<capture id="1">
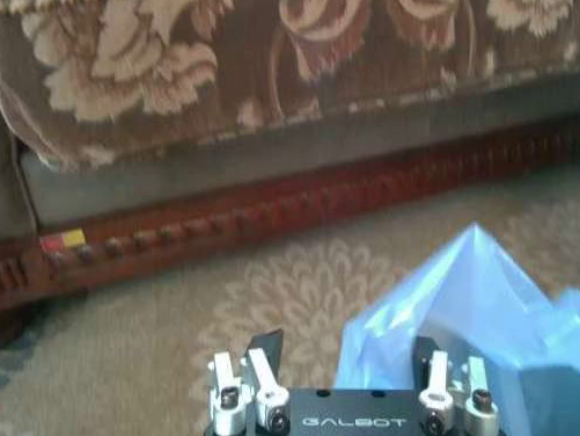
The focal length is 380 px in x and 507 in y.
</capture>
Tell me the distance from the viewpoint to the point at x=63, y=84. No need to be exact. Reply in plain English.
The point at x=63, y=84 sits about 45 centimetres away.
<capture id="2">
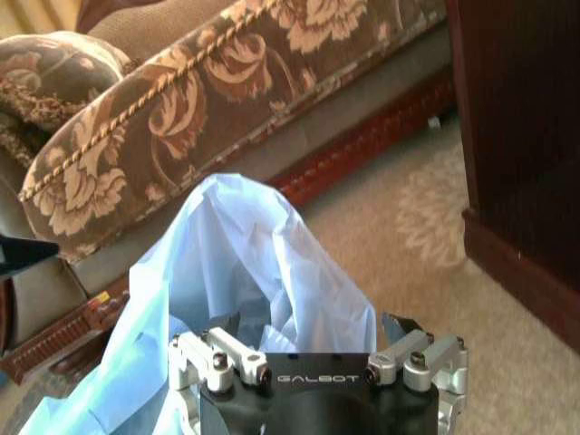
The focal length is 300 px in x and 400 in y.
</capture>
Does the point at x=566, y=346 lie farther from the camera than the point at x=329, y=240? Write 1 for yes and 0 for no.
0
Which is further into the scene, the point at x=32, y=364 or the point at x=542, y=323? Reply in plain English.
Farther: the point at x=32, y=364
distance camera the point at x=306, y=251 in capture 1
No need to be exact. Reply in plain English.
Roughly 77 centimetres.
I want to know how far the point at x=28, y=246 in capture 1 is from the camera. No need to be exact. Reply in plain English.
I'd say 58 centimetres.
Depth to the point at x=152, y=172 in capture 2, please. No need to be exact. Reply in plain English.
Estimated at 65 centimetres.
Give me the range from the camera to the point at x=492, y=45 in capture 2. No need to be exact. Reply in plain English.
The point at x=492, y=45 in capture 2 sits about 41 centimetres away.
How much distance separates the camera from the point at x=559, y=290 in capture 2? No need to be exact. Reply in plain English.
37 centimetres.
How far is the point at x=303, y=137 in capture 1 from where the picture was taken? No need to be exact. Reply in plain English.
Somewhere near 64 centimetres.
